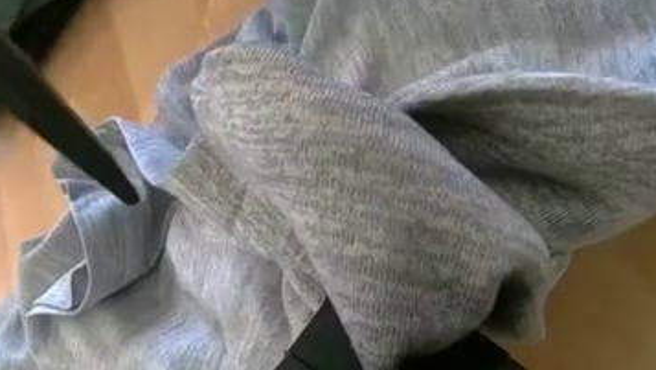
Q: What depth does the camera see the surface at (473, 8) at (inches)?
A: 6 in.
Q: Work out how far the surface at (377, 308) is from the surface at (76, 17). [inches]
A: 12 in.
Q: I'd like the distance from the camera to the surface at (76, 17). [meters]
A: 0.34 m.
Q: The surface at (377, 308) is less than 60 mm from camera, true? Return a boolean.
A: False
